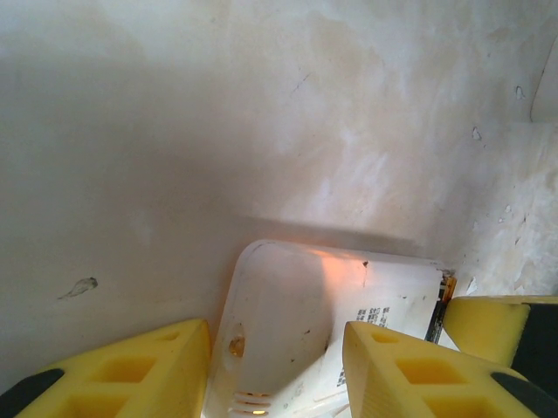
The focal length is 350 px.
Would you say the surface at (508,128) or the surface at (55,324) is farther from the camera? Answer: The surface at (508,128)
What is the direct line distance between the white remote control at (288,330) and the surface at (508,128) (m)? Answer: 0.185 meters
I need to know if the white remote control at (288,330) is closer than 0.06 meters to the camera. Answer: No
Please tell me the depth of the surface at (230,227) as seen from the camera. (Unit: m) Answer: 0.091 meters
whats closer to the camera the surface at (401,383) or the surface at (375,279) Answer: The surface at (401,383)
